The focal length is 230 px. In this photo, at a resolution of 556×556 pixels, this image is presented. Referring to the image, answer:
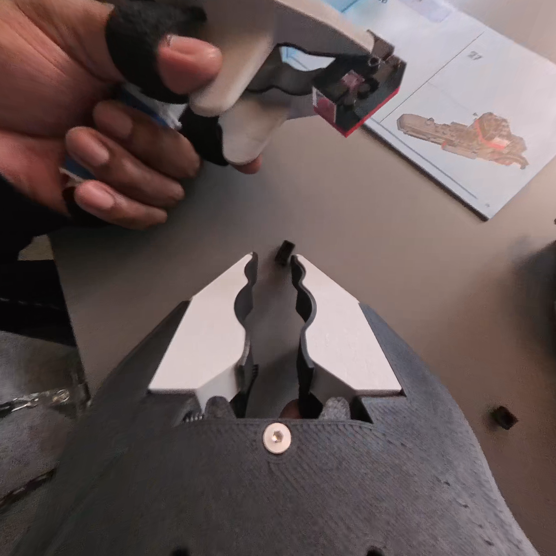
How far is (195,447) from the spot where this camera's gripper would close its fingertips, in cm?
11.7

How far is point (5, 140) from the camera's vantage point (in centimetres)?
10.7

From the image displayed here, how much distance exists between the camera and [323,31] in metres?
0.095

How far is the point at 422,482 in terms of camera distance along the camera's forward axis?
0.045 metres

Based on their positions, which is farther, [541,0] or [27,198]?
[541,0]

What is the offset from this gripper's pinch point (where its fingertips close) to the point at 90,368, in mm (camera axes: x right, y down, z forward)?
(-122, 74, 0)

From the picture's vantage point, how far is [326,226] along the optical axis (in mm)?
160

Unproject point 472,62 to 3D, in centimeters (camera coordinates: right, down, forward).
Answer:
(14.6, -16.1, 17.5)

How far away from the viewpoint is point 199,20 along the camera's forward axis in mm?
103

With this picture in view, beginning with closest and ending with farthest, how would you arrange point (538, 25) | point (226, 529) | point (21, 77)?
point (226, 529)
point (21, 77)
point (538, 25)

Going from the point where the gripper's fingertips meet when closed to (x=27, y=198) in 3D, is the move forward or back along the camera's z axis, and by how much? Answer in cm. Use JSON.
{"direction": "back", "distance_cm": 3.5}

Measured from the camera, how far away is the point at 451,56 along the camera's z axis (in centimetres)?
17.7

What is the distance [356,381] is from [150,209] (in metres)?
0.137

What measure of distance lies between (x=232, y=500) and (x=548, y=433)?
0.177m

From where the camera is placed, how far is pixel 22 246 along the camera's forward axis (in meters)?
0.157

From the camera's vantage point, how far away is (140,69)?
0.306 feet

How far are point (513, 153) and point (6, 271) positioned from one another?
0.396m

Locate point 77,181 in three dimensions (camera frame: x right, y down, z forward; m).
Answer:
(-0.103, -0.049, 0.119)

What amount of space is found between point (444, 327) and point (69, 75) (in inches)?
8.82

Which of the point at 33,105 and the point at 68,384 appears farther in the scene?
the point at 68,384

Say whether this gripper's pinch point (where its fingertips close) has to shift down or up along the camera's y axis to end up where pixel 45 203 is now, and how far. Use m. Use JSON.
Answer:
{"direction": "up", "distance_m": 0.025}

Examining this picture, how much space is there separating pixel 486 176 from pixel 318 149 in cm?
11.3

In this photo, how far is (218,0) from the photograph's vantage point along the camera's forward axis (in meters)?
0.096

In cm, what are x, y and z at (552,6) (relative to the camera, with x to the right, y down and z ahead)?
(21.1, -20.9, 18.0)

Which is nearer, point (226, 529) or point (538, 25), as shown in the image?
point (226, 529)

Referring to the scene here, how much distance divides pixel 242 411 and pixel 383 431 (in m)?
0.108

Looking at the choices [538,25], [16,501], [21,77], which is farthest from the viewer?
[538,25]
